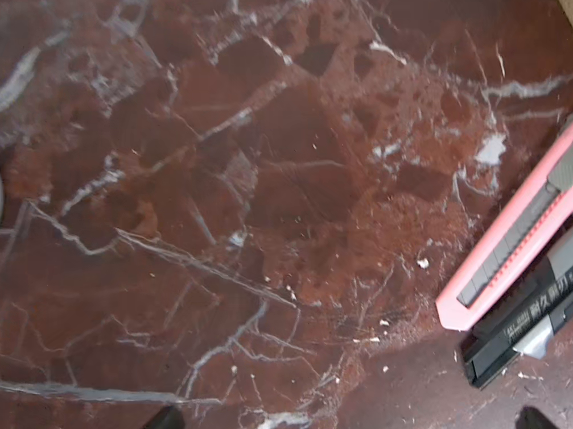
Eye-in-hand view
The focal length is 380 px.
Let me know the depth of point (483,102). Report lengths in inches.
8.8 inches

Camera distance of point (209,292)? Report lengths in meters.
0.269 meters

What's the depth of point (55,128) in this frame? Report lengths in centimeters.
32.5 centimeters

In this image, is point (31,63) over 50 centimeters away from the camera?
no

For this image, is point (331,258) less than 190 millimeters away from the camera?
no

